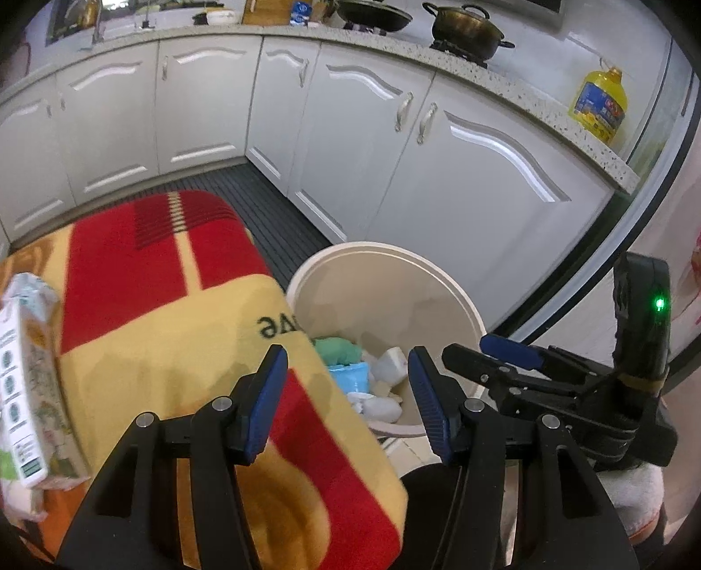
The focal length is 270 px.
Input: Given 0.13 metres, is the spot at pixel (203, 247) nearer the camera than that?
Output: No.
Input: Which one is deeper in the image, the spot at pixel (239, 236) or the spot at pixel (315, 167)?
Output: The spot at pixel (315, 167).
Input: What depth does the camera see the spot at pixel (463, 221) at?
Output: Approx. 0.563 metres.
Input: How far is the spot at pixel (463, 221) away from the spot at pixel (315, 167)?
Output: Approx. 0.552 metres.
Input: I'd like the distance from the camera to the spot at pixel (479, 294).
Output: Approx. 0.595 metres.
